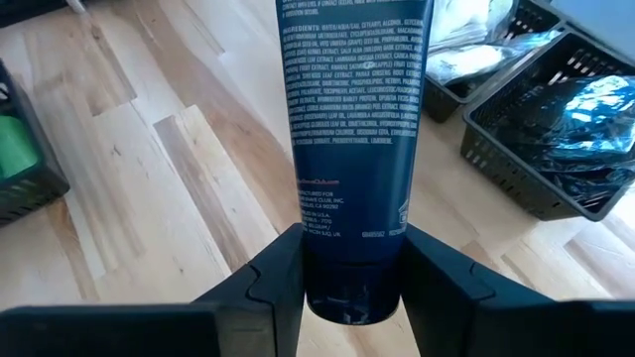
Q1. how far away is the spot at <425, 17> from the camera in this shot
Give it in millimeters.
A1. 75 millimeters.

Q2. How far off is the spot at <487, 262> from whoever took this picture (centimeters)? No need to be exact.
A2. 25 centimeters.

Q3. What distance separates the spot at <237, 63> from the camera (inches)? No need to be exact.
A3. 13 inches.

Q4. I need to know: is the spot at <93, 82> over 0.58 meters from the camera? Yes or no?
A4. No.

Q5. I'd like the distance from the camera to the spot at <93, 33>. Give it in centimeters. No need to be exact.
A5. 36 centimeters.

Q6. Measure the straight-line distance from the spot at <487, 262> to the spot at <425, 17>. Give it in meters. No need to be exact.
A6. 0.22 meters.

